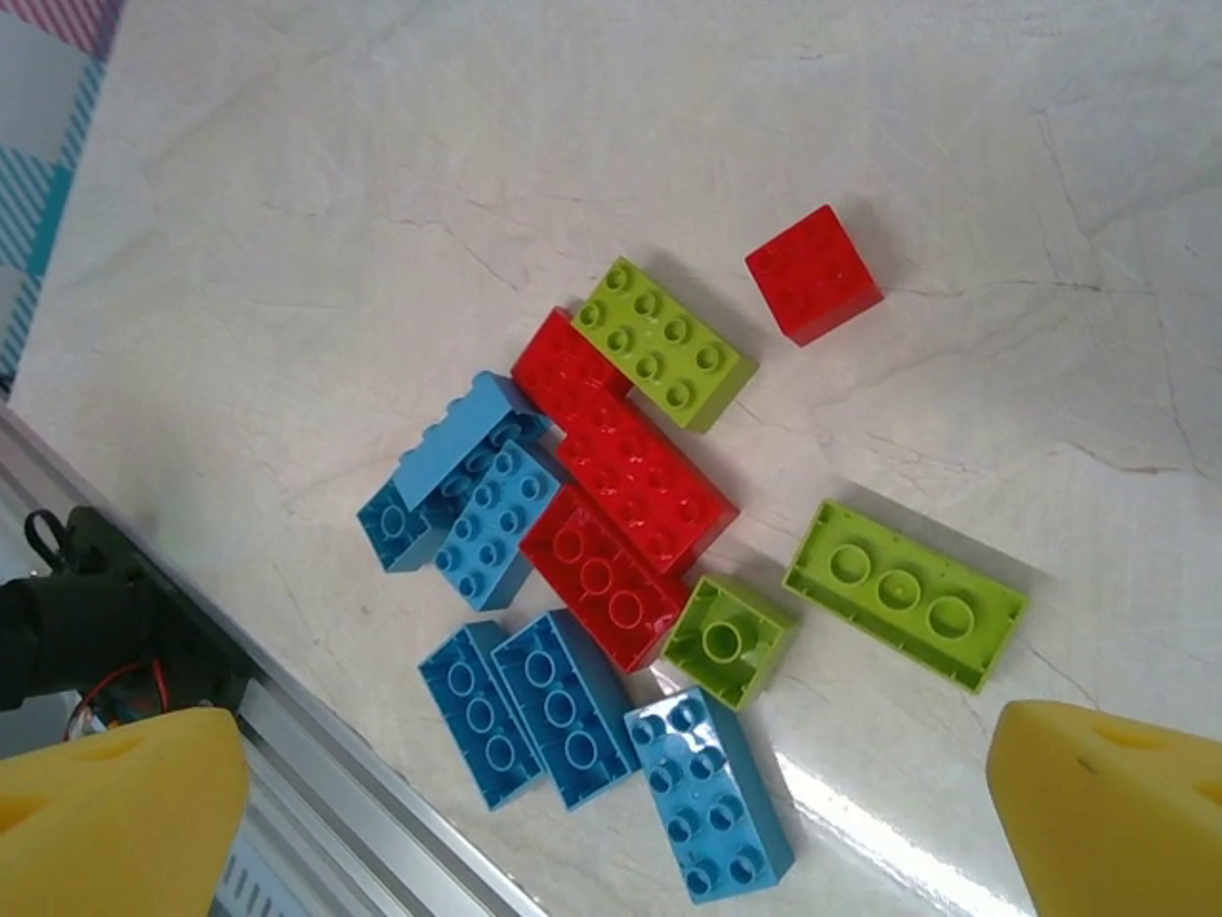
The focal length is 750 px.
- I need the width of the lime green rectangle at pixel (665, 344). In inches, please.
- 1.2 in
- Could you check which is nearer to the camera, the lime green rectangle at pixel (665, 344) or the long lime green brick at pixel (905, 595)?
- The long lime green brick
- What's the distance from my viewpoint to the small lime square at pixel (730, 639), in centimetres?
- 24.9 cm
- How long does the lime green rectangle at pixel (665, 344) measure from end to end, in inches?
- 2.6 in
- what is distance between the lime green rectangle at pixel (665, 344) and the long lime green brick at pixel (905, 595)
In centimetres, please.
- 11.3 cm
